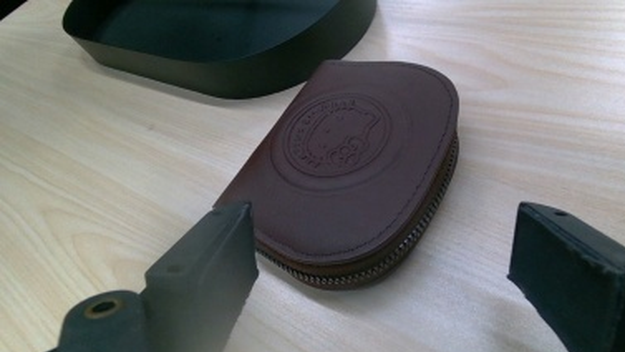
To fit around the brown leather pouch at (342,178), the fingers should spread 10.8 centimeters.
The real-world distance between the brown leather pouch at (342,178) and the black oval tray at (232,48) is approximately 17.8 centimeters.
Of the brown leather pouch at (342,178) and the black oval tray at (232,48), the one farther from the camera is the black oval tray.
